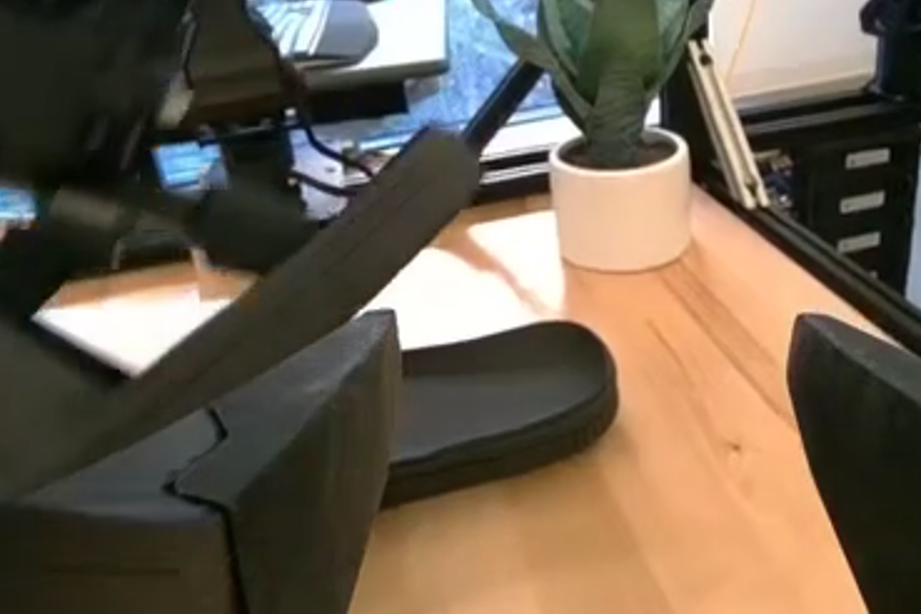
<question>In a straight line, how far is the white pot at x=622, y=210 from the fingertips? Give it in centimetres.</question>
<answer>About 43.2 cm straight-line.</answer>
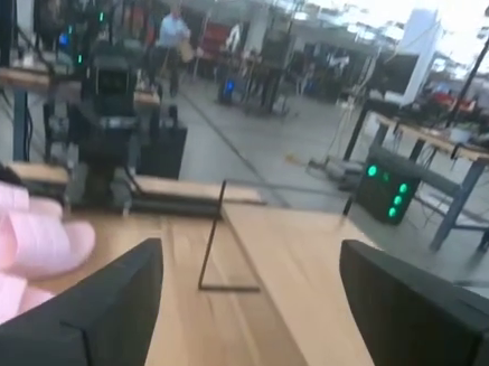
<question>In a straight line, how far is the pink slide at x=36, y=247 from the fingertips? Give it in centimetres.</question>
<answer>About 44.4 cm straight-line.</answer>
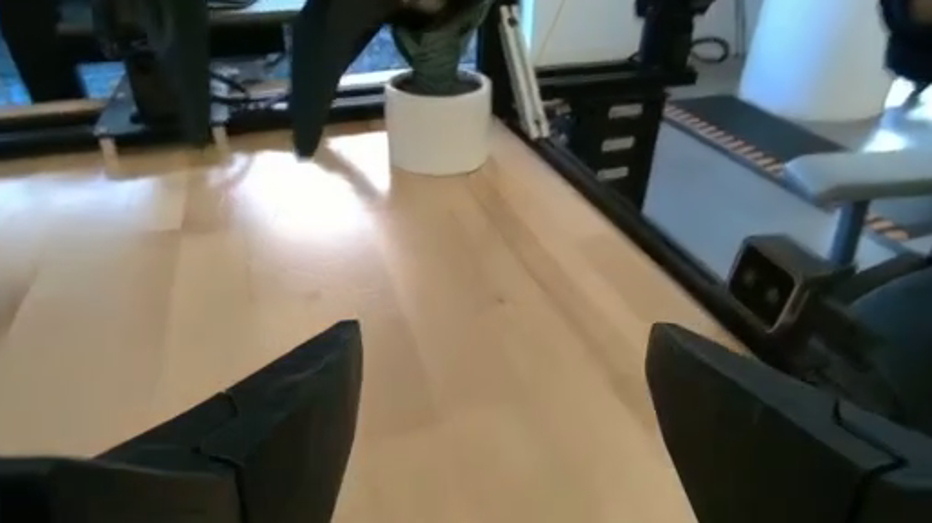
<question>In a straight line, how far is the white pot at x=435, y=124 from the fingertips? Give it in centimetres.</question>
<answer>About 42.4 cm straight-line.</answer>
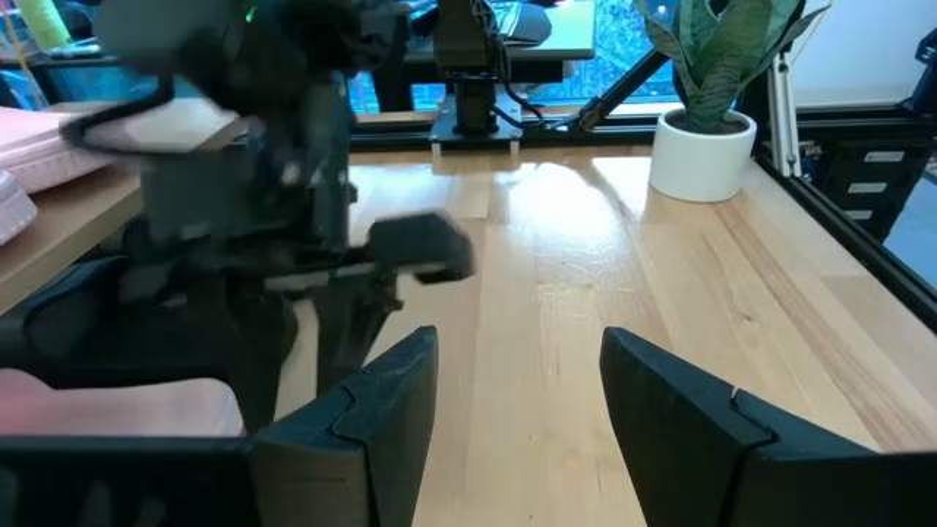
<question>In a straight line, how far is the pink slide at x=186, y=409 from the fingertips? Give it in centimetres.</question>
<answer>About 25.8 cm straight-line.</answer>
